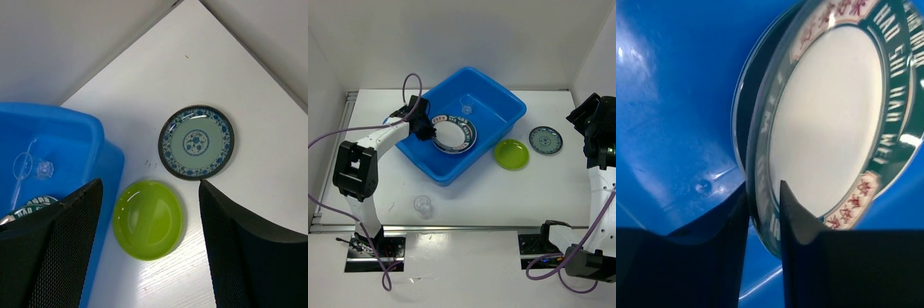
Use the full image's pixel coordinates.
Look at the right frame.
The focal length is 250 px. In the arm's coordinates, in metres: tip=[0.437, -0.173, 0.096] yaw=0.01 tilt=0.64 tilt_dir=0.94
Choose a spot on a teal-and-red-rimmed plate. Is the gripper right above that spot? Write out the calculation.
Teal-and-red-rimmed plate: at (826, 122)
Spot straight below the gripper: (764, 184)
Gap right in the picture ≈ 0.065 m
Gap up in the picture ≈ 0.022 m
Picture right, in the arm's axes = (cos(yaw), sin(yaw)) = (cos(0.01), sin(0.01)) = (1.000, 0.010)
Picture up, in the arm's axes = (-sin(yaw), cos(yaw)) = (-0.010, 1.000)
Move = gap right * picture right + gap up * picture up = 0.065 * (1.000, 0.010) + 0.022 * (-0.010, 1.000) = (0.065, 0.023) m
Goal = tip + move = (0.437, -0.173) + (0.065, 0.023) = (0.502, -0.150) m
Distance to move = sqrt(0.065^2 + 0.023^2) = 0.069 m
Lined up (within 0.02 m)? 0.069 >= 0.02, so no
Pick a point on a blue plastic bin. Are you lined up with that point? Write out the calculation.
Blue plastic bin: at (646, 96)
Spot straight below the gripper: (764, 184)
Gap right in the picture ≈ -0.059 m
Gap up in the picture ≈ 0.045 m
Picture right, in the arm's axes = (cos(yaw), sin(yaw)) = (cos(0.01), sin(0.01)) = (1.000, 0.010)
Picture up, in the arm's axes = (-sin(yaw), cos(yaw)) = (-0.010, 1.000)
Move = gap right * picture right + gap up * picture up = -0.059 * (1.000, 0.010) + 0.045 * (-0.010, 1.000) = (-0.059, 0.044) m
Goal = tip + move = (0.437, -0.173) + (-0.059, 0.044) = (0.378, -0.129) m
Distance to move = sqrt((-0.059)^2 + 0.044^2) = 0.074 m
Lined up (within 0.02 m)? 0.074 >= 0.02, so no
